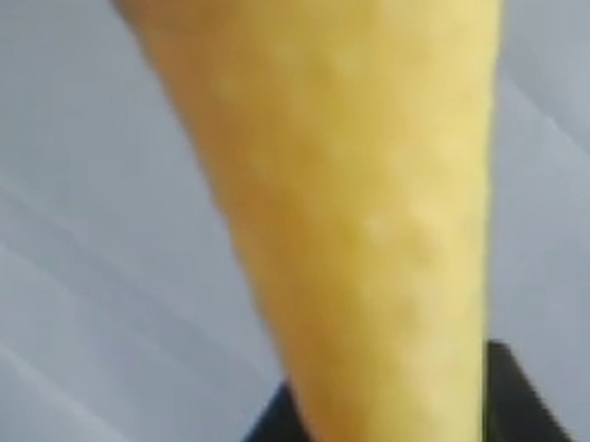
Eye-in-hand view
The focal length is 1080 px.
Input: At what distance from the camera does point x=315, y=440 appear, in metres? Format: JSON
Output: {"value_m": 0.092}
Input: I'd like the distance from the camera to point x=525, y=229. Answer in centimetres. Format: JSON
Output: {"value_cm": 44.1}
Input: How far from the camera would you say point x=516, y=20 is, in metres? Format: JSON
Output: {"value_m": 0.410}
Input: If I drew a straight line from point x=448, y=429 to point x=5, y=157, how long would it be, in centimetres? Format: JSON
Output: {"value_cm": 45.1}
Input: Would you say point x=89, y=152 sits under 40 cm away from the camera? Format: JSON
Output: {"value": false}
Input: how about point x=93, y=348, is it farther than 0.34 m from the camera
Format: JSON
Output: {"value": true}
